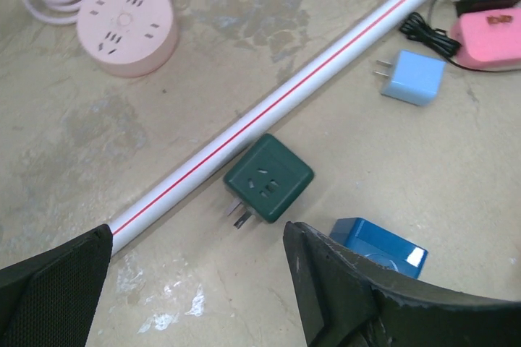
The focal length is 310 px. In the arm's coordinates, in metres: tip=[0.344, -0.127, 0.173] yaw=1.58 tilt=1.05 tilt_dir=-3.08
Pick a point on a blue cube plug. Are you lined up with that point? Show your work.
Blue cube plug: pixel (372, 241)
Where the gripper would land if lowered straight down: (226, 234)
Offset right in the image ≈ 0.116 m
Offset up in the image ≈ -0.007 m
Image right, in the arm's axes = (cos(yaw), sin(yaw)) = (cos(1.58), sin(1.58)) = (-0.009, 1.000)
Image up, in the arm's axes = (-sin(yaw), cos(yaw)) = (-1.000, -0.009)
Move = offset right * image right + offset up * image up = 0.116 * (-0.009, 1.000) + (-0.007) * (-1.000, -0.009) = (0.006, 0.116) m
New position = tip + move = (0.344, -0.127) + (0.006, 0.116) = (0.350, -0.011) m
Length of the move = sqrt(0.006^2 + 0.116^2) = 0.116 m
Lined up (within 0.02 m)? 0.116 >= 0.02, so no
